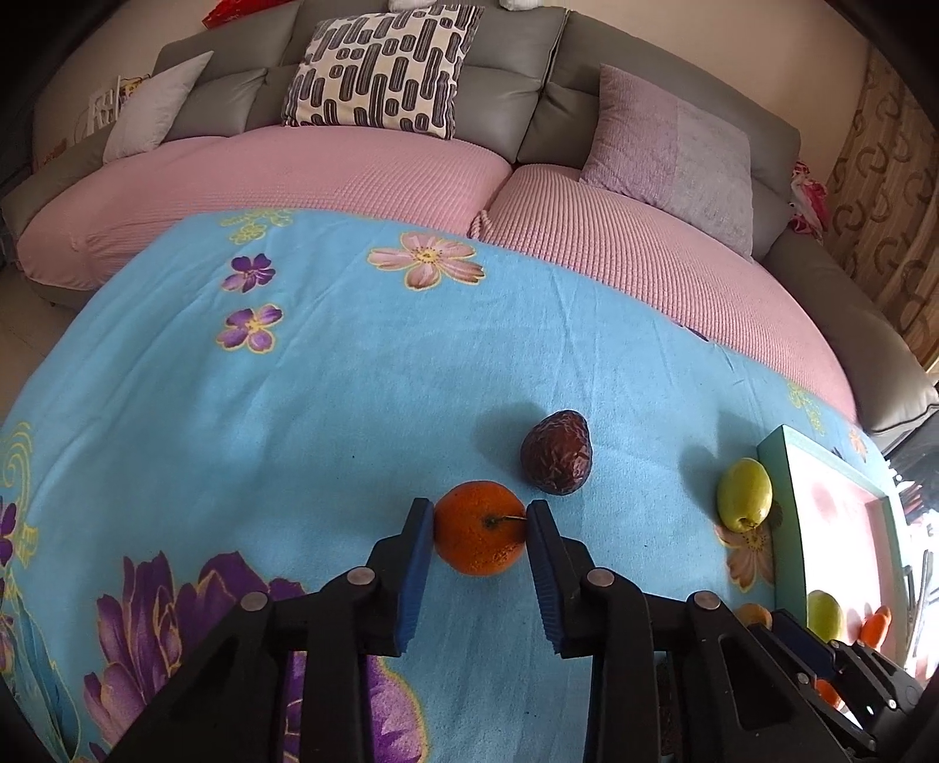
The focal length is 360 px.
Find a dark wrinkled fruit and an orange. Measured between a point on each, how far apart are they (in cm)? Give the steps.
Dark wrinkled fruit: pixel (556, 454), depth ≈ 15.5 cm
Orange: pixel (474, 536), depth ≈ 11.5 cm
Offset in the image plane ≈ 4.2 cm
Depth offset = 15.5 − 11.5 = 4.0 cm
Distance = √(offset in the image plane² + depth offset²) = √(4.2² + 4.0²) = 5.8 cm
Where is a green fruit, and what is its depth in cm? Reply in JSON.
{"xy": [745, 491], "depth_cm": 16.7}
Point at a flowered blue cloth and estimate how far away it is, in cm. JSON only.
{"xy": [249, 409], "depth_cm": 15.4}
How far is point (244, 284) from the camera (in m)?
0.200
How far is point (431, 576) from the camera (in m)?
0.134
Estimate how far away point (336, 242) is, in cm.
24.6
